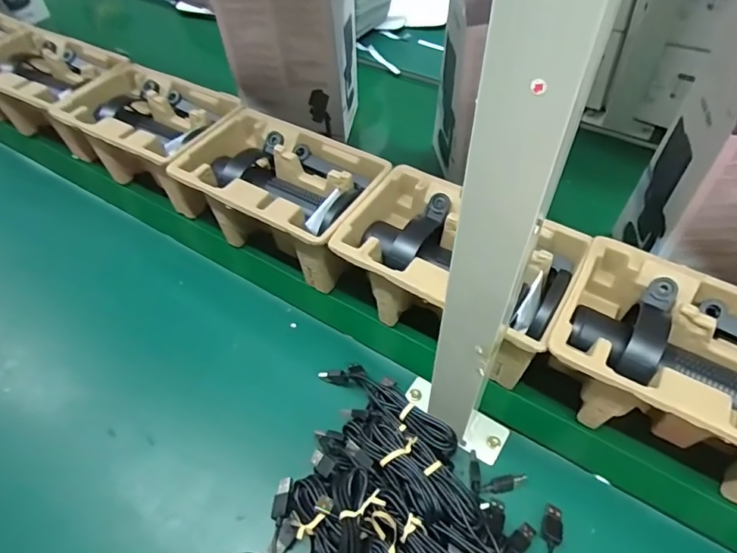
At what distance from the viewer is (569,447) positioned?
19.68 inches

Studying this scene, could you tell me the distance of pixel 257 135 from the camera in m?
0.60

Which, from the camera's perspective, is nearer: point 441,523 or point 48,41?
point 441,523

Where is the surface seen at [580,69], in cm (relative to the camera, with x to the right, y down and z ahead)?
(7.4, -7.3, 17.2)

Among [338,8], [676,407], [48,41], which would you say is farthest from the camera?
[48,41]

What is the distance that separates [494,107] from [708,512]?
46.9 cm

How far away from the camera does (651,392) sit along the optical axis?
0.37m

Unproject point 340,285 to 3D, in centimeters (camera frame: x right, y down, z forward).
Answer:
(-3.3, 1.0, 57.4)

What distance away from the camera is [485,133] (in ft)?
0.70

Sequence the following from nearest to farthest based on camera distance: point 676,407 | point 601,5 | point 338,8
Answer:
point 601,5 → point 676,407 → point 338,8

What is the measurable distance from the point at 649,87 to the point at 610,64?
0.205 feet

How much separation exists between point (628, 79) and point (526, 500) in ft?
1.89

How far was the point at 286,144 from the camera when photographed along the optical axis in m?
0.58

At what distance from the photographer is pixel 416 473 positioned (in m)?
0.38

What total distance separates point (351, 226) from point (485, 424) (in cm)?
22.8

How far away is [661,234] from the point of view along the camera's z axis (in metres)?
0.48

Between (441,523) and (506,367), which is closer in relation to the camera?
(441,523)

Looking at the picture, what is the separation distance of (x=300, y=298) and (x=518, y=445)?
0.923 feet

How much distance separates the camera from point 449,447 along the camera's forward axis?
1.383 feet

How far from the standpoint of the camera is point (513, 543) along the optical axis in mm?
392

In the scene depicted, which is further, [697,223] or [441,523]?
[697,223]

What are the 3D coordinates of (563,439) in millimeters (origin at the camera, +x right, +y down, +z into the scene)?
(198, 166, 503)

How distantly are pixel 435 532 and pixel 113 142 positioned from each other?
53.0cm
